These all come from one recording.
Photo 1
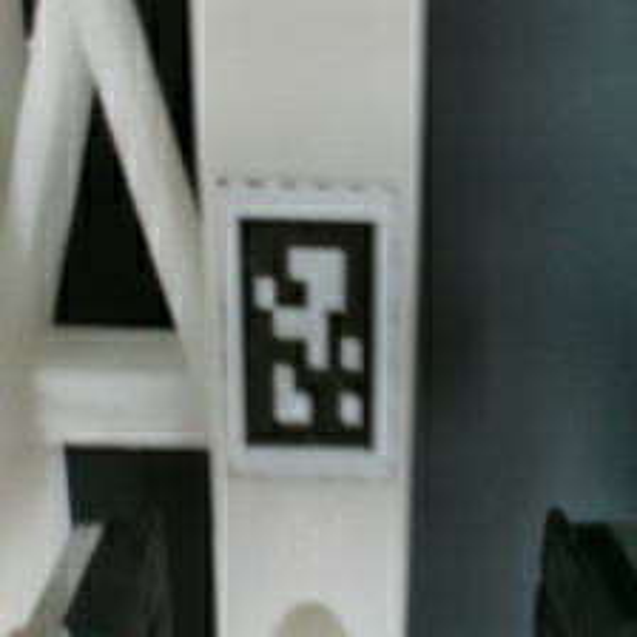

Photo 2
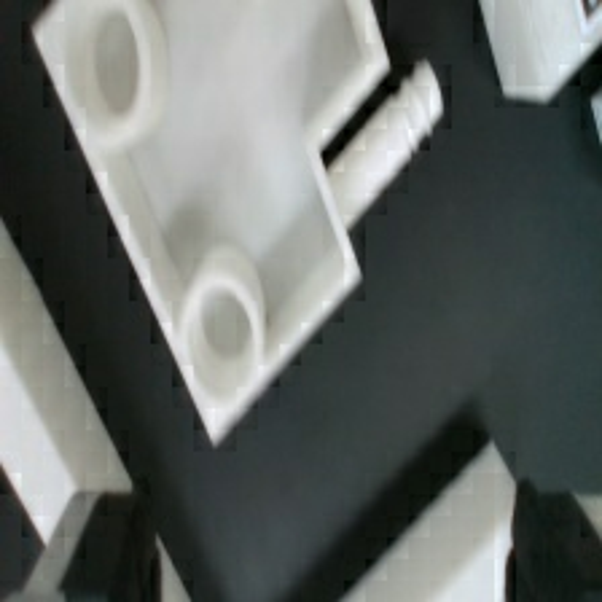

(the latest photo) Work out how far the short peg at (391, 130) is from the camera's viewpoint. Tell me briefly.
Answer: Roughly 16.7 cm.
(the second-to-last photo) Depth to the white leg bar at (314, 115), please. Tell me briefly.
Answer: 6.2 cm, roughly.
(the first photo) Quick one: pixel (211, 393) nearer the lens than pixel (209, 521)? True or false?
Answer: true
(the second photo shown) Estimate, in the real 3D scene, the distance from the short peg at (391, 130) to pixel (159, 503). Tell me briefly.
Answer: About 14.5 cm.
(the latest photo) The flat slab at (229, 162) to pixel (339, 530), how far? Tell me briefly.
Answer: It comes to 11.5 cm.
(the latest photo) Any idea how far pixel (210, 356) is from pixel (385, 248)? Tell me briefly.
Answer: About 8.2 cm, straight-line.
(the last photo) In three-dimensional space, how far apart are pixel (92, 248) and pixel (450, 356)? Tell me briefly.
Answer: Looks like 16.4 cm.
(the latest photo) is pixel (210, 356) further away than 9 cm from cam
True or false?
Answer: true
